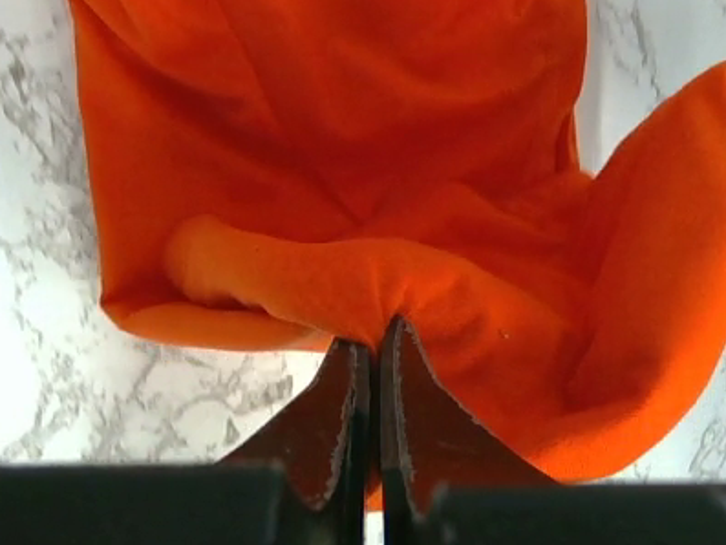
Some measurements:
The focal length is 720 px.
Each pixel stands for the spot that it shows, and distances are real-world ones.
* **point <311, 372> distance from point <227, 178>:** 9.3 cm
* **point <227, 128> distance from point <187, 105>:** 1.6 cm
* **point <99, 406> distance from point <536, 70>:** 21.6 cm
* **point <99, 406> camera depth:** 27.8 cm
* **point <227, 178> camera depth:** 26.1 cm
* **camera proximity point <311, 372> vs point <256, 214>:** point <256, 214>
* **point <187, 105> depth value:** 25.1 cm
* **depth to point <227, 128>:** 25.8 cm
